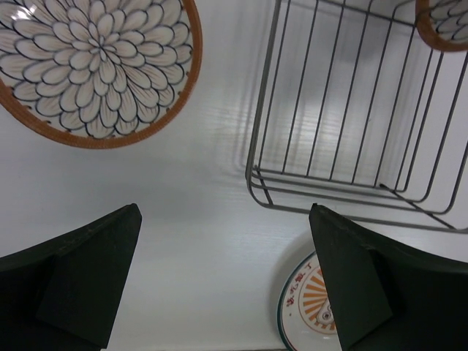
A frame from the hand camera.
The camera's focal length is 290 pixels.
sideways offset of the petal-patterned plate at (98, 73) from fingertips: left 13.5 cm
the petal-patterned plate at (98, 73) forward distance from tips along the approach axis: 19.0 cm
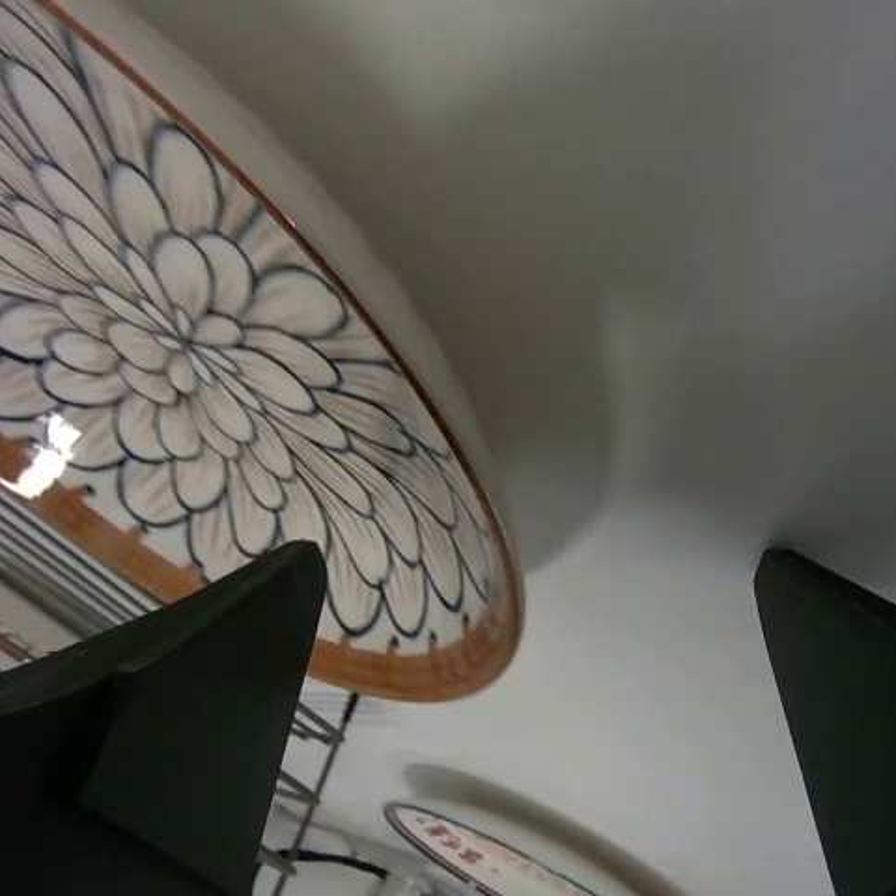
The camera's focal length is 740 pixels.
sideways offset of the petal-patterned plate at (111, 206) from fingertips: left 8.9 cm
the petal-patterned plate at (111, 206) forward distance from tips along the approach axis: 5.9 cm
